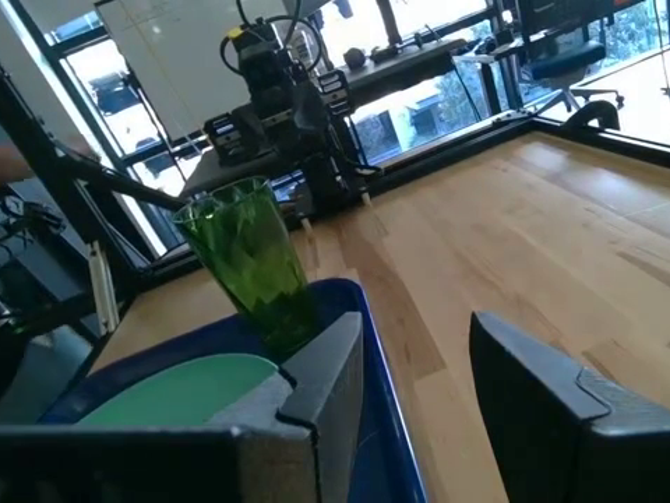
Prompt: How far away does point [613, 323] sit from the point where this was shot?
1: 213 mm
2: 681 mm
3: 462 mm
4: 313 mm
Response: 4

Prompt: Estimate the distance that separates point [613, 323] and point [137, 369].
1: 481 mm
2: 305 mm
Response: 1

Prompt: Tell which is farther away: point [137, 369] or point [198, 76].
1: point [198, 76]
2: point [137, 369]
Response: 1

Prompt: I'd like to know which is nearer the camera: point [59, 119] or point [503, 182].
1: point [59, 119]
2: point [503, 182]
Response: 2

